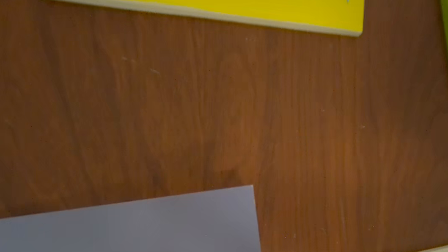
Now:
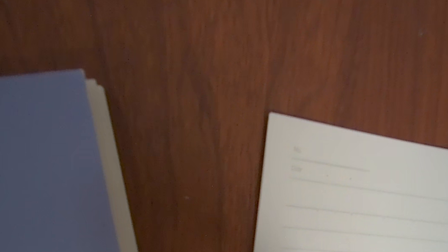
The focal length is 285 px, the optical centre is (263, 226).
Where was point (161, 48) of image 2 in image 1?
[122, 144]
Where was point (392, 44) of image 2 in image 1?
[300, 120]
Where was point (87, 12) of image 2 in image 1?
[68, 127]
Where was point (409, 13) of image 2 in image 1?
[312, 97]
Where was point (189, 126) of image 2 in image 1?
[146, 197]
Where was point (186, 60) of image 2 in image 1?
[141, 151]
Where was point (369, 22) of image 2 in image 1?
[280, 107]
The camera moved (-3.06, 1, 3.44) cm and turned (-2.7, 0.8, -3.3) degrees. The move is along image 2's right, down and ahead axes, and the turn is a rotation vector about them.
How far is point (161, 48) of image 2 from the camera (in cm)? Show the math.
In image 1: (122, 144)
Lens distortion: small, but non-square pixels can throw off triangulation
Depth ~ 9.4 cm
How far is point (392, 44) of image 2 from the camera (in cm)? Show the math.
In image 1: (300, 120)
Lens distortion: small, but non-square pixels can throw off triangulation
Depth ~ 11.4 cm
